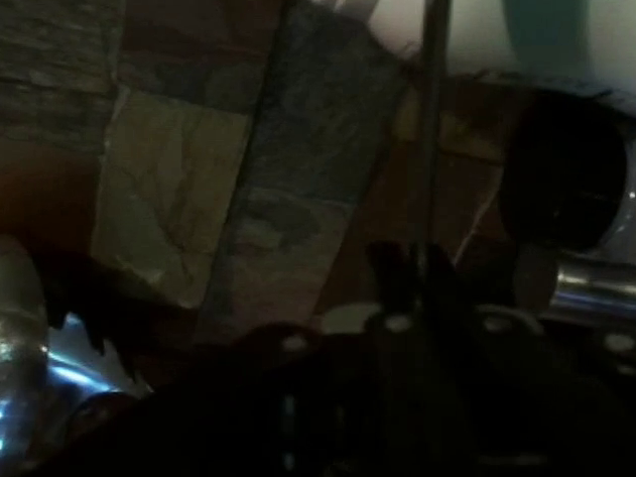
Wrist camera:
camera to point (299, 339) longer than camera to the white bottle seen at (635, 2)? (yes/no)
no
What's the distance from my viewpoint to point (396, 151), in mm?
269 mm
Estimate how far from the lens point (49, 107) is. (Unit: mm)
248 mm
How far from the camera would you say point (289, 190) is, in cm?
27.8 cm
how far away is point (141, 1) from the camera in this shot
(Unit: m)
0.222 m
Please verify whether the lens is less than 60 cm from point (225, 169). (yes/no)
yes
